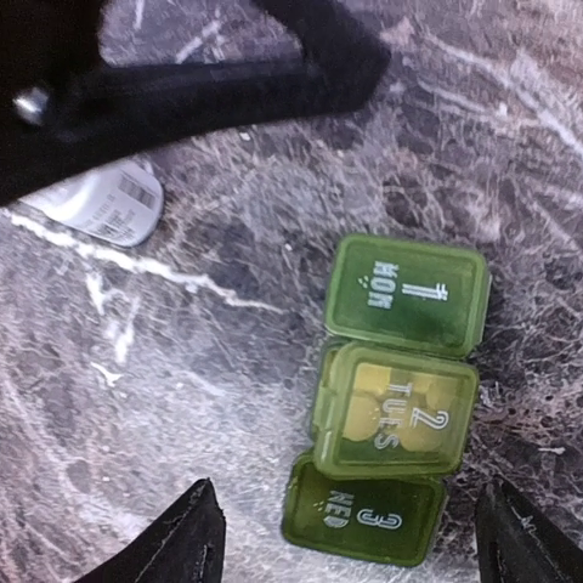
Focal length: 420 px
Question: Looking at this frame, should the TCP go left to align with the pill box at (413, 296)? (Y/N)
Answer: N

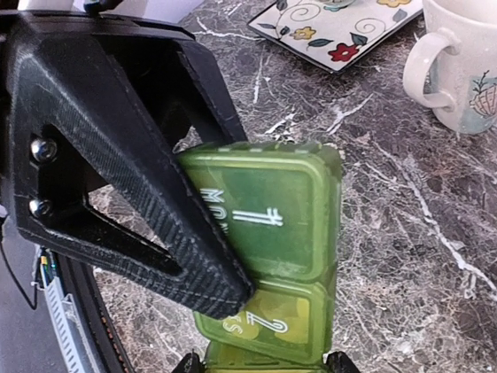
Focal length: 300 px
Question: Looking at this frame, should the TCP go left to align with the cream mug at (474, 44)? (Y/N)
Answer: N

